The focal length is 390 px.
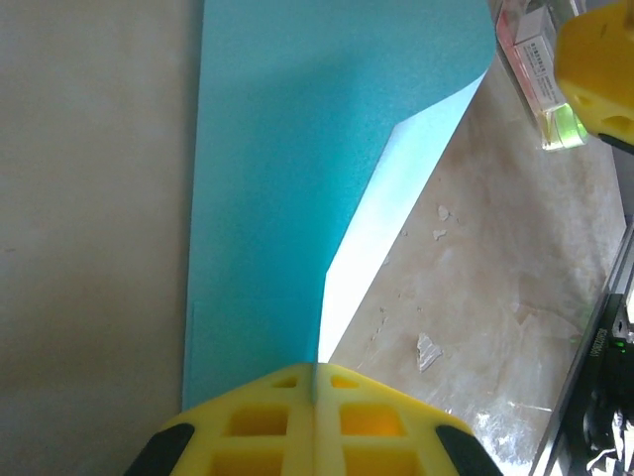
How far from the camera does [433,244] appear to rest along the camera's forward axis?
15.6 centimetres

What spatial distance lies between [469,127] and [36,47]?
17.6cm

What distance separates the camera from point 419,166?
3.29 inches

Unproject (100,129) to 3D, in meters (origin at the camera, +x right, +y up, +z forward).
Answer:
(-0.041, 0.022, 0.075)

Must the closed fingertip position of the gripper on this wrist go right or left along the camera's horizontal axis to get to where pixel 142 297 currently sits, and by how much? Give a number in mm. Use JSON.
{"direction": "left", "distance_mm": 34}

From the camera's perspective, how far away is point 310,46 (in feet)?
0.276

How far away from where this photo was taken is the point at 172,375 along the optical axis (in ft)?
0.263

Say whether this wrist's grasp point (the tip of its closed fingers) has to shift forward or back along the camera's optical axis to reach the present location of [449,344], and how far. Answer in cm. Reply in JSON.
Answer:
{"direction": "forward", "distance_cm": 6.3}

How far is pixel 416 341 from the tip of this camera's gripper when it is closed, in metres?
0.061

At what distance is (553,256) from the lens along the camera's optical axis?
262 mm

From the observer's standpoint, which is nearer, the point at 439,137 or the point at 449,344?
the point at 439,137

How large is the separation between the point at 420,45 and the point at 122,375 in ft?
0.286

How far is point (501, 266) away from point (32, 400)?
200 mm

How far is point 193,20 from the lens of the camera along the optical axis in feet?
0.299

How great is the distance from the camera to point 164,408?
0.257 feet

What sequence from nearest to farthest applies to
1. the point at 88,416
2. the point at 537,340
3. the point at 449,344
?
the point at 88,416 → the point at 449,344 → the point at 537,340

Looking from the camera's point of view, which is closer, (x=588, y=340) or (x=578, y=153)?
(x=588, y=340)

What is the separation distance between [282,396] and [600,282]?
1.267 feet

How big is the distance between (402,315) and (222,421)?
0.085 metres

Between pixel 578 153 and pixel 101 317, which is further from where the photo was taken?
pixel 578 153

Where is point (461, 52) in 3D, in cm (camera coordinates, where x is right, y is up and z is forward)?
(3.0, 3.8, 7.8)

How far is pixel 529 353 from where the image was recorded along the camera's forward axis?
0.216 m

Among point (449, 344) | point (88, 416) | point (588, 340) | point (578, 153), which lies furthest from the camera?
point (578, 153)

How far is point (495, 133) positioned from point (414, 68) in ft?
0.525

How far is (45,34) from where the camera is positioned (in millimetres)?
70

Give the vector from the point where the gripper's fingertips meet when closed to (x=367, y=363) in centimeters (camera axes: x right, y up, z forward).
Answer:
(1.7, -0.4, 2.8)

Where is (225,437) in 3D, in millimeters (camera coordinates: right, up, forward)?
(-13, -31, 61)
